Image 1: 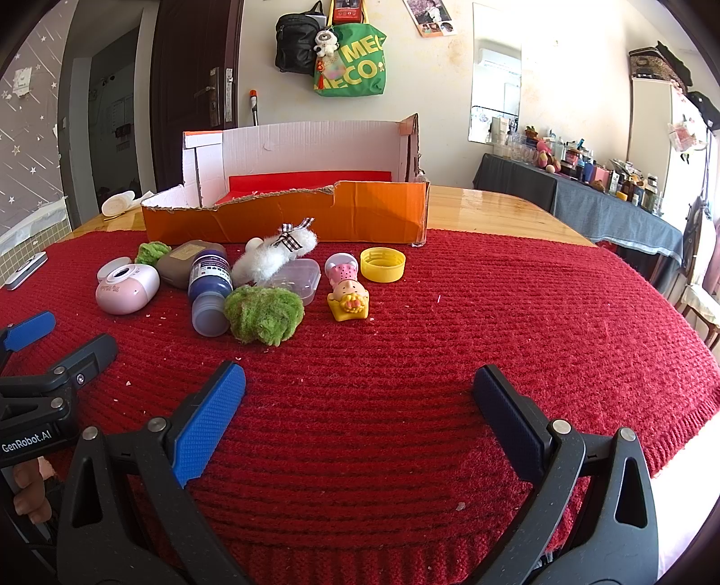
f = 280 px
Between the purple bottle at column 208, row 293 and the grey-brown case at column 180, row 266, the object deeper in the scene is the grey-brown case.
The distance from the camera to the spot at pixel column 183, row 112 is ninety-one centimetres.
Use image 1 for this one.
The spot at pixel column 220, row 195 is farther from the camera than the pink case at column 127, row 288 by twenty-four centimetres.
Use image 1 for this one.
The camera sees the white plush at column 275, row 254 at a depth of fifteen centimetres.
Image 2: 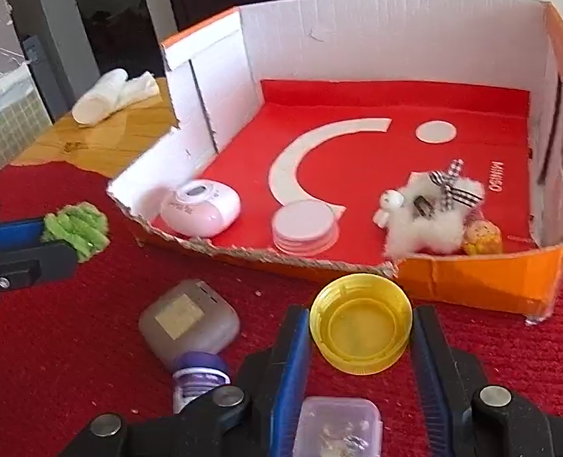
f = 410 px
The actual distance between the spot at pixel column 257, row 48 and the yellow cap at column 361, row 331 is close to thirty-two centimetres.
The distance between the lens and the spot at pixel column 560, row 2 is ninety centimetres.
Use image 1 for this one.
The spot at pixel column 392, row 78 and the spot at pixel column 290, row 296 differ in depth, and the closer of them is the spot at pixel column 290, row 296.
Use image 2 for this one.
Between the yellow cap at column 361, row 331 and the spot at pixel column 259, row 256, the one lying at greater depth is the spot at pixel column 259, row 256.
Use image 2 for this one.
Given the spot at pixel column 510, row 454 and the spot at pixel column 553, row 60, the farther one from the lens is the spot at pixel column 553, row 60.
